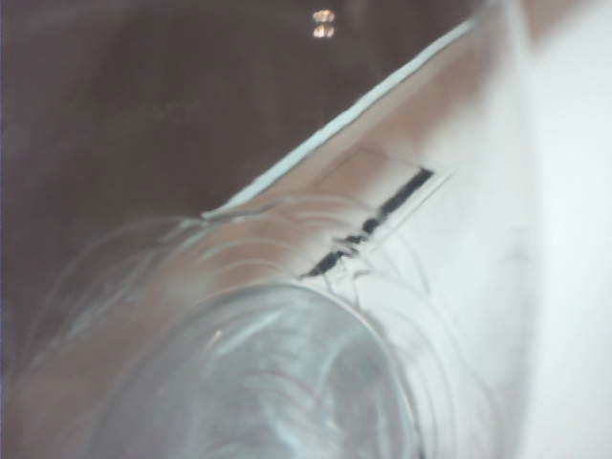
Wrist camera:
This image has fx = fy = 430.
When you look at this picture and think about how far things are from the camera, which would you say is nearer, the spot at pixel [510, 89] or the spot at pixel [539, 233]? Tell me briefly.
The spot at pixel [539, 233], I think.
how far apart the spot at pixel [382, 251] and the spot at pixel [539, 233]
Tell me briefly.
10.4 cm or so.
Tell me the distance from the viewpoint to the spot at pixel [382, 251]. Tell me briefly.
About 32.2 cm.
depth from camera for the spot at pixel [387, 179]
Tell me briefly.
38.2 cm.
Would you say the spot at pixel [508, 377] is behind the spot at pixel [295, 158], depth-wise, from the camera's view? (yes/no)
no
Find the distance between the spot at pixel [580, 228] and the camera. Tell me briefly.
Close to 27.8 cm.
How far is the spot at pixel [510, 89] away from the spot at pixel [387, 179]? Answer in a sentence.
The distance is about 15.7 cm.
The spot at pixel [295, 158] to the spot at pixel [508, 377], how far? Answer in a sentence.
They're about 28.7 cm apart.
